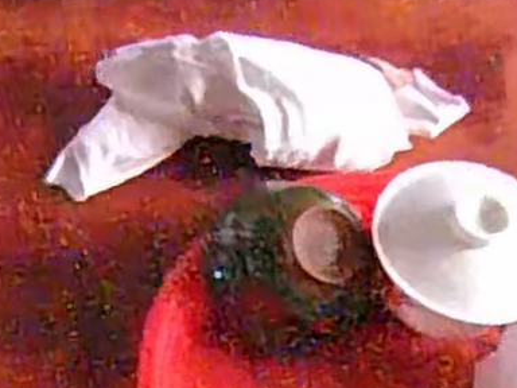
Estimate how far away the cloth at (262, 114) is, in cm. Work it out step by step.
Endpoints: (55, 156), (467, 111)
Real span ≈ 22.9 cm
Span in pixels = √((467 - 55)² + (156 - 111)²) = 414 px
Focal length ≈ 1000 px
Depth = focal length × real span / span in pixels = 1000 × 22.9 / 414 = 55.3 cm
